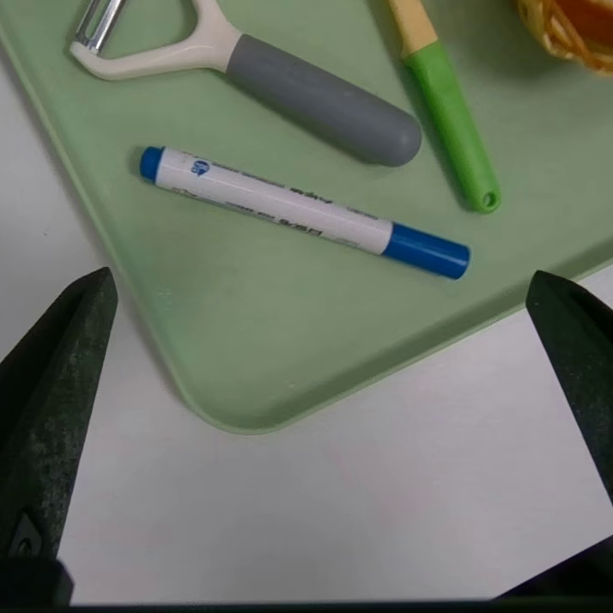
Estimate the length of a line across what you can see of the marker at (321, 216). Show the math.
True size ≈ 14.7 cm
Edge pixels: (138, 159), (469, 263)
Size in pixels = √((469 − 138)² + (263 − 159)²) = 347 px
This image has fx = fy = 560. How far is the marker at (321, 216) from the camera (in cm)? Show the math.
Distance from the camera = focal length × true size / size in pixels = 560 × 14.7 / 347 = 23.7 cm
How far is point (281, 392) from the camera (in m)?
0.254
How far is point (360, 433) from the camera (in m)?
0.263
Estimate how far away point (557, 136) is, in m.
0.257
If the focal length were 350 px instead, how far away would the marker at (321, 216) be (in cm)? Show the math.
Distance from the camera = focal length × true size / size in pixels = 350 × 14.7 / 347 = 14.8 cm
